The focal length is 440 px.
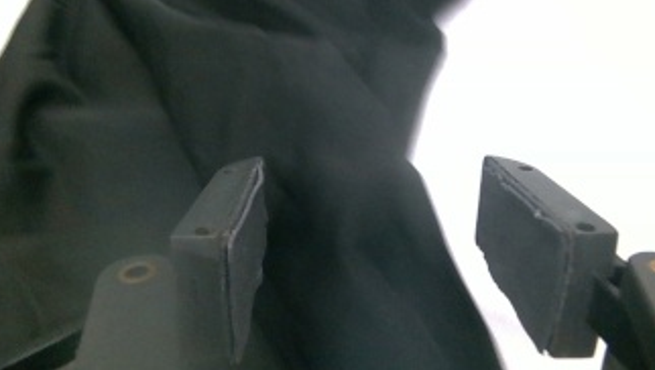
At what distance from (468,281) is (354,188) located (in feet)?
0.134

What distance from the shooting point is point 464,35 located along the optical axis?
0.171m

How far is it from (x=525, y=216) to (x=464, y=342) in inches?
1.61

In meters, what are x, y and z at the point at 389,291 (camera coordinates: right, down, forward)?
(0.016, 0.028, 0.117)

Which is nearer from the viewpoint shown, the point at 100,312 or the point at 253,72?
the point at 100,312

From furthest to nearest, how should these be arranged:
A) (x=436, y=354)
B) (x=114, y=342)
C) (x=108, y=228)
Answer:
(x=108, y=228) > (x=436, y=354) > (x=114, y=342)

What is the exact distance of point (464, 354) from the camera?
10.3cm

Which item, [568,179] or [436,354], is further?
[568,179]

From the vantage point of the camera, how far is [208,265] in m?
0.067

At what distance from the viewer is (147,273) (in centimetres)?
6.9

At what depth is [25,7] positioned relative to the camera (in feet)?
0.679

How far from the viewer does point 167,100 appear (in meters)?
0.170

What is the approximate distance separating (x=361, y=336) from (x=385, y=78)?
9.5cm

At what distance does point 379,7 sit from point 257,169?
11.7 cm

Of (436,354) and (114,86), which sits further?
(114,86)

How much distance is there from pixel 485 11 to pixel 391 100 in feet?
0.199

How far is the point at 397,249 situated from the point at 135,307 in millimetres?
77

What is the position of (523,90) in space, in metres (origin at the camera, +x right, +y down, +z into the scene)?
(0.074, -0.036, 0.164)

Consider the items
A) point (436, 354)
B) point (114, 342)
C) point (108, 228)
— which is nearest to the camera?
point (114, 342)

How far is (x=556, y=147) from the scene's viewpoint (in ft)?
0.503

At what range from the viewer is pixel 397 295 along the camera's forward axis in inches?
4.55

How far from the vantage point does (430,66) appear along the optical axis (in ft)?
0.540

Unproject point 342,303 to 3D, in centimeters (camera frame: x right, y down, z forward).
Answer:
(0.4, 3.1, 11.6)
